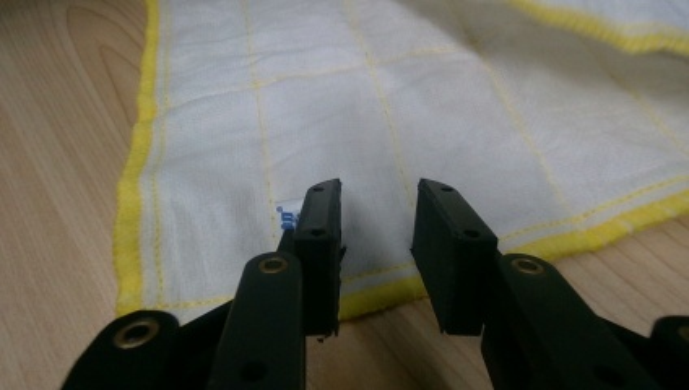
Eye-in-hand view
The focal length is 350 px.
Of the surface at (294, 64) and the surface at (30, 257), which sits deeper in the scene?
The surface at (294, 64).
Seen from the camera, which is farther off, the surface at (285, 20) or the surface at (278, 221)?
The surface at (285, 20).
How far back from the lens is the surface at (483, 208)? A rough figure will do.
12 centimetres.
